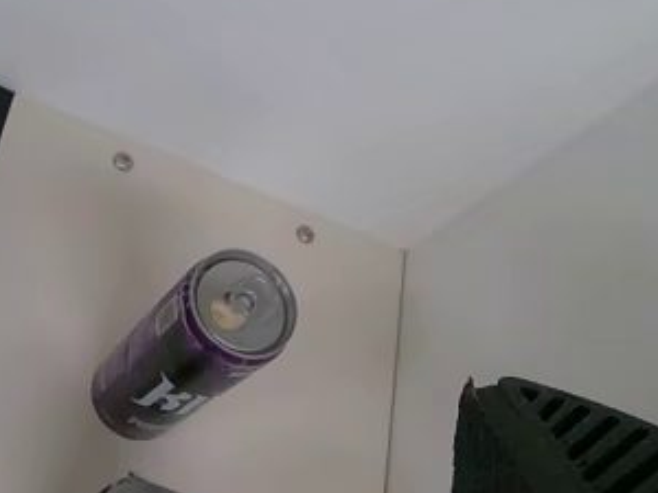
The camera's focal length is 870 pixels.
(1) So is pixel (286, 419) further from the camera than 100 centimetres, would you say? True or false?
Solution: False
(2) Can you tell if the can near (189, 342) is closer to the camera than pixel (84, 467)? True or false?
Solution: True
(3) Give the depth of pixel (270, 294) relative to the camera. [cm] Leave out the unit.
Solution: 40.2
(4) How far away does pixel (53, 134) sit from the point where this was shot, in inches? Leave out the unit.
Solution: 21.9
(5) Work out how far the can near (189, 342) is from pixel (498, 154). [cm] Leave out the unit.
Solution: 26.9
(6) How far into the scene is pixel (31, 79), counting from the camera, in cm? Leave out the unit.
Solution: 54.4
